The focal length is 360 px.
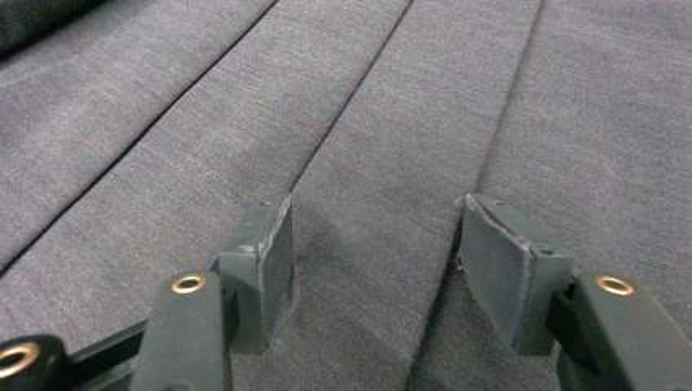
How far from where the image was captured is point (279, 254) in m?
0.078

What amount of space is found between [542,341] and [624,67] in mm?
119

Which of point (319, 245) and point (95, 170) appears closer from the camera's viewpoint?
point (319, 245)

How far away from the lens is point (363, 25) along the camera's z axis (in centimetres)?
15.2

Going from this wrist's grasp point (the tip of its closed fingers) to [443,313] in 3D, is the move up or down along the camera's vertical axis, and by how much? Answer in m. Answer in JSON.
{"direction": "down", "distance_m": 0.028}

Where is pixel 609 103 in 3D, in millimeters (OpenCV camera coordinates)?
(94, -33, 126)

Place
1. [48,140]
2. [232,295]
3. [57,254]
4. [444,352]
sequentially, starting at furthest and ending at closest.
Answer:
[48,140] > [57,254] > [444,352] > [232,295]

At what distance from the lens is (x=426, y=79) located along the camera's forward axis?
13.6 centimetres

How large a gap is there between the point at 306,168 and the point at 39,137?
0.111 meters

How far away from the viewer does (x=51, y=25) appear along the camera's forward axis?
0.554 ft

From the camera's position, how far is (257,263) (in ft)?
0.213

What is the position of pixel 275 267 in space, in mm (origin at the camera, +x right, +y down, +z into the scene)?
(-15, 15, 74)

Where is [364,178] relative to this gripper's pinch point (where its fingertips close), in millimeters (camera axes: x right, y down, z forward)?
(-2, -12, 9)

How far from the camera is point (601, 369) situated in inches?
1.96

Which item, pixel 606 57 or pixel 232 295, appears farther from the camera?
pixel 606 57

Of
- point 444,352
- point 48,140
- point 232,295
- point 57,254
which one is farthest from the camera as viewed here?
point 48,140

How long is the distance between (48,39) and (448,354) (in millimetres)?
217

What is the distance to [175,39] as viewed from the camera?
0.159 m

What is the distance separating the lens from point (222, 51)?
6.06 inches

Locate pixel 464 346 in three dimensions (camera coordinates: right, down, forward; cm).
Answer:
(3.3, 4.2, 9.8)

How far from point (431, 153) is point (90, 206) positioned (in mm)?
123

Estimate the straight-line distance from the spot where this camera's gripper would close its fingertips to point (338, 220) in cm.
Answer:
1.2

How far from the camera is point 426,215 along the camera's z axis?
0.373 feet

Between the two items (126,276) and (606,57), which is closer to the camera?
(126,276)

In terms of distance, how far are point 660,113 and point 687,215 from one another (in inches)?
1.51

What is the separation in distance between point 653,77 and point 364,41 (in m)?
0.108

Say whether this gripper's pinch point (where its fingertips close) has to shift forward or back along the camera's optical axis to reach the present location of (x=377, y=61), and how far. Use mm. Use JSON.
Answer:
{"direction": "forward", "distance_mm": 31}
